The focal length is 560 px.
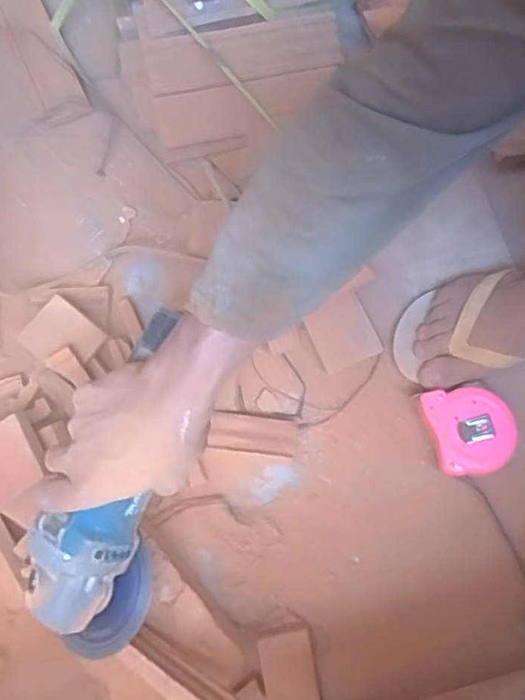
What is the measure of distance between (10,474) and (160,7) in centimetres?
53.1

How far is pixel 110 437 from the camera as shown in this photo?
40.2cm

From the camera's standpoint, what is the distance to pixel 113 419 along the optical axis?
1.322 ft

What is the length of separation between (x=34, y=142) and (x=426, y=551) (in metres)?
0.639

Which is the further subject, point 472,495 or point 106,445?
point 472,495

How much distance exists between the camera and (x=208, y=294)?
375mm

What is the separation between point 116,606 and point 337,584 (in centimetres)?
20.2

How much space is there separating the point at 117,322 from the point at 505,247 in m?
0.446

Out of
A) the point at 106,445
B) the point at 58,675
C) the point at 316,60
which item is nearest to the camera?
the point at 106,445

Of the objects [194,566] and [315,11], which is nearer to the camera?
[194,566]

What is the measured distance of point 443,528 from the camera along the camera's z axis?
0.566 metres

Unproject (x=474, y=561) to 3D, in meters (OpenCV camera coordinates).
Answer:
(0.204, 0.199, 0.554)

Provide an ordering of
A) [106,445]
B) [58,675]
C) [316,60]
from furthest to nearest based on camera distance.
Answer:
[316,60] > [58,675] > [106,445]

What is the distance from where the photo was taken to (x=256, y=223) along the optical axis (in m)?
0.361

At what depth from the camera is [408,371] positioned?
0.601 meters

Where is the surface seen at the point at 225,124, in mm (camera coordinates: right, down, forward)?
(-45, -272, 660)

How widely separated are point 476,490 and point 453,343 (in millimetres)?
146

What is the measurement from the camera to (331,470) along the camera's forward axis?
1.936ft

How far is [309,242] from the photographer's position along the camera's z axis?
0.355 metres

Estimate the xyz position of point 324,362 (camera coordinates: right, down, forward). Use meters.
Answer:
(0.068, 0.011, 0.615)

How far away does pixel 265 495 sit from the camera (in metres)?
0.591

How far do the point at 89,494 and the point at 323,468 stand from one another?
255mm

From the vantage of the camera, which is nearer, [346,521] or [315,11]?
[346,521]
